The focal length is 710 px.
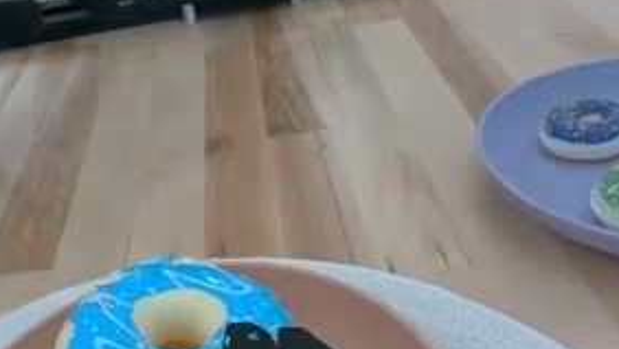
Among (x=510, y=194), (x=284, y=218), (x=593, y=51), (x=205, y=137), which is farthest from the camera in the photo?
(x=593, y=51)

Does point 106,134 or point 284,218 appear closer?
point 284,218

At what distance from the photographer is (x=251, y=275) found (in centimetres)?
33.4

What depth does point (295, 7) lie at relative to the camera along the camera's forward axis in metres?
0.731

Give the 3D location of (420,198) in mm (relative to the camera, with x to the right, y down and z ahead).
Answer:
(61, 14, 420)

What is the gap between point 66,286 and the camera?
0.375 metres

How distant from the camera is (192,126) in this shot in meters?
0.528

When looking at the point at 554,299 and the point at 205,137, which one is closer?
the point at 554,299

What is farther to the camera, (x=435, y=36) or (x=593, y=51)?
(x=435, y=36)

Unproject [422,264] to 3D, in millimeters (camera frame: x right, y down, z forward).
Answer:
(56, 46, 370)

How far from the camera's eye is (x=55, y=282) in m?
0.380

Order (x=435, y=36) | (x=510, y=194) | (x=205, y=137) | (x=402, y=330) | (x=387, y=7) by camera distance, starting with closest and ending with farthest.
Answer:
(x=402, y=330)
(x=510, y=194)
(x=205, y=137)
(x=435, y=36)
(x=387, y=7)

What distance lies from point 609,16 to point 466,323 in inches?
15.38

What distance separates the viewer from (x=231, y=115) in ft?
1.770

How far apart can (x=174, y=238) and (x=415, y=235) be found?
13.5cm

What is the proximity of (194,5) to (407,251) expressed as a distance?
441mm

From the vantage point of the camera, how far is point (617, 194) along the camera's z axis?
0.373 m

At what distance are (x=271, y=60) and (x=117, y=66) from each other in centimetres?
14.9

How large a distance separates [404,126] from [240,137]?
0.113 metres

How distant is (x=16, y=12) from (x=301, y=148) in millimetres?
221

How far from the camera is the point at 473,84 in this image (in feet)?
1.770

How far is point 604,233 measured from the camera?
0.339 m

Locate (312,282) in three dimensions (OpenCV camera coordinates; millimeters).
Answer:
(1, 49, 324)
